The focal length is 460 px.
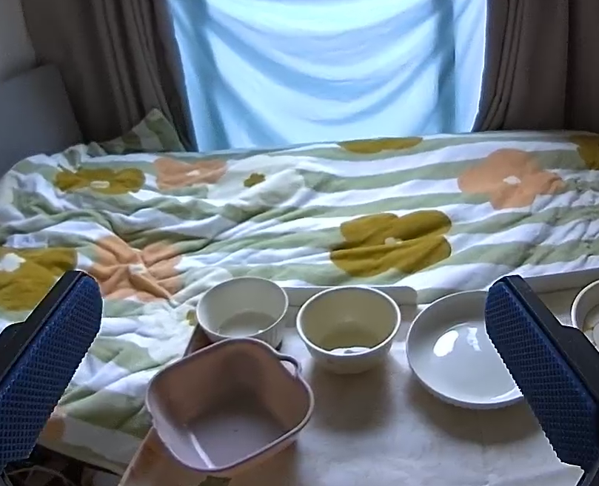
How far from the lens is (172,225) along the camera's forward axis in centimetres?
113.6

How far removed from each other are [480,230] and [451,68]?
0.835 metres

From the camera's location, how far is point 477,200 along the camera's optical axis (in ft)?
3.656

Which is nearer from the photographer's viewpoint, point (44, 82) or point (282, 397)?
point (282, 397)

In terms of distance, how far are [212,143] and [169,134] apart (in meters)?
0.201

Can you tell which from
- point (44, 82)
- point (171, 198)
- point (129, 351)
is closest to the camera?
point (129, 351)

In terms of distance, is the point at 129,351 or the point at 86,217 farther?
the point at 86,217

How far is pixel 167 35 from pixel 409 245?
1.173 m

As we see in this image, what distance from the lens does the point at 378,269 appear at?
0.956 m

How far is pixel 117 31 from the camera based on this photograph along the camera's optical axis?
145.1 centimetres

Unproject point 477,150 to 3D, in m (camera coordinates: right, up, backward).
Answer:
(0.533, 0.261, -1.278)

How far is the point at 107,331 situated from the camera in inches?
34.40

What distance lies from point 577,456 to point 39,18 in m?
1.858

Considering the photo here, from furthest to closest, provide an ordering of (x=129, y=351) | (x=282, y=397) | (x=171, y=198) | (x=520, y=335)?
1. (x=171, y=198)
2. (x=129, y=351)
3. (x=282, y=397)
4. (x=520, y=335)

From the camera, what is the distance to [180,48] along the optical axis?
5.236 feet

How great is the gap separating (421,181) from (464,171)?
0.130 meters

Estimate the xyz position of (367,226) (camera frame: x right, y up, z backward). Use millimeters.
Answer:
(159, 37, -1068)

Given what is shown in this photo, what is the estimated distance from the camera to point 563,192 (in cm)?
108.0

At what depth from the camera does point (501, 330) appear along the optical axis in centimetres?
11.1

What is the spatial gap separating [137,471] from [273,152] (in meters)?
1.127

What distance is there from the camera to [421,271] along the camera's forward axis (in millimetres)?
911

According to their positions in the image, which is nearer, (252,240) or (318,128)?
(252,240)

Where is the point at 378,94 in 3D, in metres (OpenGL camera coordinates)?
(0.300, 0.551, -1.630)
